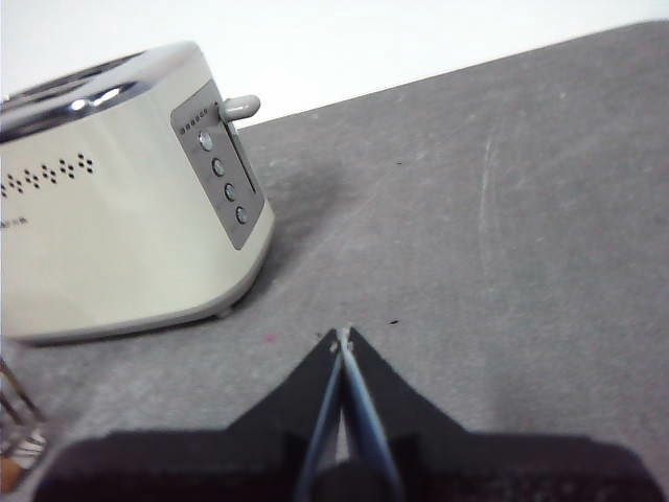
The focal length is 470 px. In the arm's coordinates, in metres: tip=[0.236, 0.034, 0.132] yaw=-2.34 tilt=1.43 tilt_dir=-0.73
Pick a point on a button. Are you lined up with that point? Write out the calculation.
Button: pixel (205, 140)
Going straight down, the gripper lands: below the picture
Error right in the picture ≈ -0.099 m
Error up in the picture ≈ 0.238 m
Picture right, in the arm's axes = (cos(yaw), sin(yaw)) = (cos(-2.34), sin(-2.34)) = (-0.696, -0.718)
Picture up, in the arm's axes = (-sin(yaw), cos(yaw)) = (0.718, -0.696)
Move = error right × picture right + error up × picture up = -0.099 × (-0.696, -0.718) + 0.238 × (0.718, -0.696) = (0.240, -0.095) m
Goal = tip + move = (0.236, 0.034) + (0.240, -0.095) = (0.476, -0.061) m
Length of the move = √(0.240² + (-0.095)²) = 0.258 m
Lined up (within 0.02 m)? 0.258 ≥ 0.02, so no
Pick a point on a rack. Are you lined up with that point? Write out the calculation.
Rack: pixel (16, 419)
Going straight down, the gripper lands: below the picture
Error right in the picture ≈ -0.278 m
Error up in the picture ≈ 0.140 m
Picture right, in the arm's axes = (cos(yaw), sin(yaw)) = (cos(-2.34), sin(-2.34)) = (-0.696, -0.718)
Picture up, in the arm's axes = (-sin(yaw), cos(yaw)) = (0.718, -0.696)
Move = error right × picture right + error up × picture up = -0.278 × (-0.696, -0.718) + 0.140 × (0.718, -0.696) = (0.294, 0.102) m
Goal = tip + move = (0.236, 0.034) + (0.294, 0.102) = (0.530, 0.136) m
Length of the move = √(0.294² + 0.102²) = 0.311 m
Lined up (within 0.02 m)? 0.311 ≥ 0.02, so no
